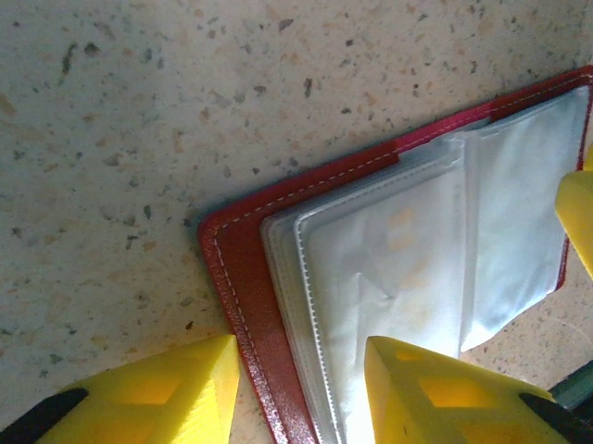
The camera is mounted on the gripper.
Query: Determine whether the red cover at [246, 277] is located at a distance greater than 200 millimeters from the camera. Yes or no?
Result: No.
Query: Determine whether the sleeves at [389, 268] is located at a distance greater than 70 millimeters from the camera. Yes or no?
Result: Yes.
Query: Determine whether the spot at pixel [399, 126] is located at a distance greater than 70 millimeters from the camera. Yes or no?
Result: Yes.
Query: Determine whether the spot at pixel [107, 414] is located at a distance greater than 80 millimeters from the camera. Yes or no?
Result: No.
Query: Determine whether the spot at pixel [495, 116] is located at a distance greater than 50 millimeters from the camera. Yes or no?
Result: Yes.
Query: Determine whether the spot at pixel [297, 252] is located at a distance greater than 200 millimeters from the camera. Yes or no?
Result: No.
